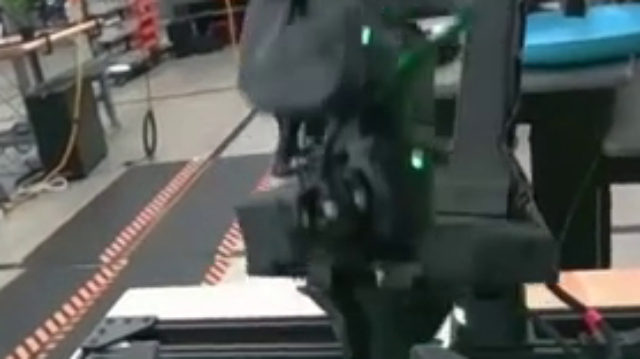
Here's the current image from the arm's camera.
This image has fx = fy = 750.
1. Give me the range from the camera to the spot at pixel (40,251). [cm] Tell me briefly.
Looks like 322.1 centimetres.
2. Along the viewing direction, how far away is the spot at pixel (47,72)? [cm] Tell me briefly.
Roughly 478.2 centimetres from the viewpoint.
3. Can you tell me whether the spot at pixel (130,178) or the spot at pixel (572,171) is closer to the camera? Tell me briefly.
The spot at pixel (572,171) sits closer.
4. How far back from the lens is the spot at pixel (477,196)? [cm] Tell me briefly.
I'd estimate 51.9 centimetres.
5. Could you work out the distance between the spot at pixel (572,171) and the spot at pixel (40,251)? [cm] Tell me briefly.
About 277.9 centimetres apart.
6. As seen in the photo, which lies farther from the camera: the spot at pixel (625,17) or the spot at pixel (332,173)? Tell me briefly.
I think the spot at pixel (625,17).
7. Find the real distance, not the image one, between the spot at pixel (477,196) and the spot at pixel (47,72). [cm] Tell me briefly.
Roughly 472.2 centimetres in a straight line.
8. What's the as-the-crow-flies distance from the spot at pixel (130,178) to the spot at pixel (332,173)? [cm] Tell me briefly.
It's about 385.8 centimetres.
